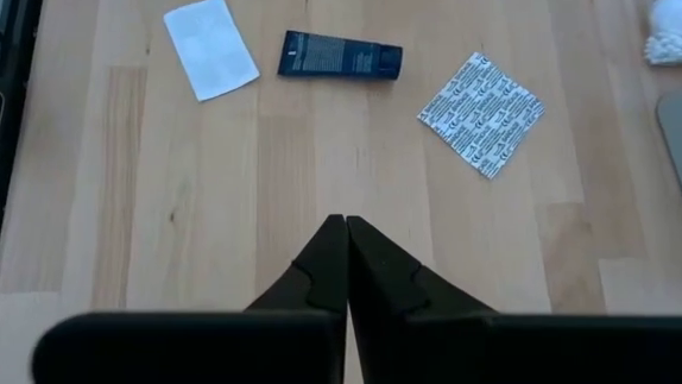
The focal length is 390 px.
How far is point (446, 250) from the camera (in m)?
0.310
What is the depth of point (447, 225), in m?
0.315
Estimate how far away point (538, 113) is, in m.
0.347
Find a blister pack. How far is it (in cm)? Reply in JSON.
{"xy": [482, 98], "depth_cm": 34.5}
